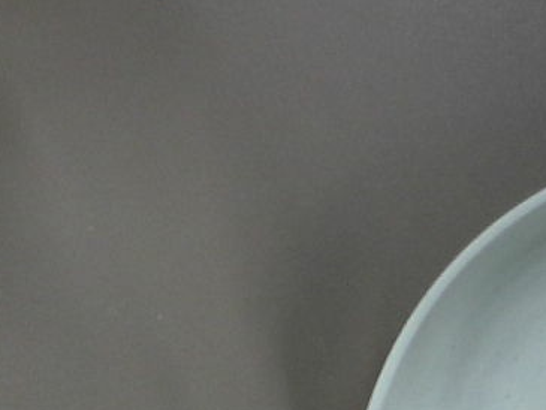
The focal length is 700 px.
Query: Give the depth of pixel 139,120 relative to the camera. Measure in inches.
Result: Depth: 8.0 in.
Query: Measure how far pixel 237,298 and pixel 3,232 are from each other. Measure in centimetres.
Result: 6.7 cm or so.
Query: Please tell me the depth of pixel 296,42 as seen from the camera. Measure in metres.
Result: It's about 0.207 m away.
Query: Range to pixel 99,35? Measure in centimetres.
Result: Its depth is about 20.8 cm.
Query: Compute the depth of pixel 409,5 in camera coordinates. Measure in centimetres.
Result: It's about 20.9 cm away.
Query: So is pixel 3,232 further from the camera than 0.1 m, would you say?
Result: Yes
